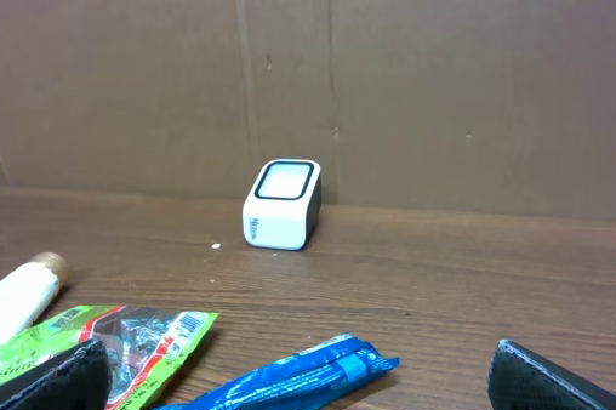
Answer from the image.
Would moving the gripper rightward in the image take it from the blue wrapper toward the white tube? No
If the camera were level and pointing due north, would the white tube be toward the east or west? West
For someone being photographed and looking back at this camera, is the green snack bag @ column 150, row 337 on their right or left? Right
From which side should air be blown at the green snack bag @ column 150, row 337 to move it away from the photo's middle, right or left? Right
